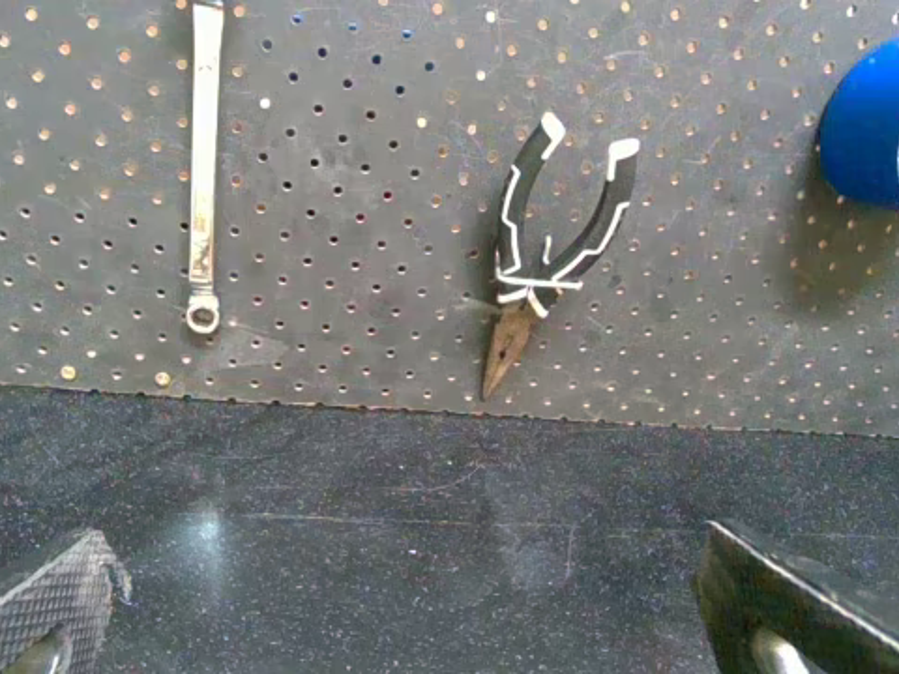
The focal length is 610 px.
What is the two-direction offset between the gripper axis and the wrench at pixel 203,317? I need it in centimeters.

Aligning the claw with the wrench at pixel 203,317 in the gripper's frame takes 11.8 cm to the left and 6.6 cm down.

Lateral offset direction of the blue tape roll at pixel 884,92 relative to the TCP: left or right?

right

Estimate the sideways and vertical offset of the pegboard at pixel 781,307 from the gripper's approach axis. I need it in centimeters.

The sideways and vertical offset from the gripper's axis to the pegboard at pixel 781,307 is 22.1 cm to the right and 7.3 cm down.

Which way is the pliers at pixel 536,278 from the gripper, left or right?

Looks like right.

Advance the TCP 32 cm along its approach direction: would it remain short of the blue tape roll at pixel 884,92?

no

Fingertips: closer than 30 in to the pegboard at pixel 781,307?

yes

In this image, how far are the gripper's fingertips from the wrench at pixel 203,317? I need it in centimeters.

Looks like 26.7 cm.

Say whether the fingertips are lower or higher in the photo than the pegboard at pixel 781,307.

In the photo, the fingertips appear lower than the pegboard at pixel 781,307.

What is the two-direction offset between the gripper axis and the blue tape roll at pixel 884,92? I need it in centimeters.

Move the gripper 22.3 cm to the right and 5.1 cm up.

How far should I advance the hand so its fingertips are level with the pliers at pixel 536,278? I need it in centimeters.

I'd say 22.6 cm.

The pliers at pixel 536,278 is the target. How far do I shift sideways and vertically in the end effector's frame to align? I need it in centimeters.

The sideways and vertical offset from the gripper's axis to the pliers at pixel 536,278 is 6.1 cm to the right and 3.7 cm down.

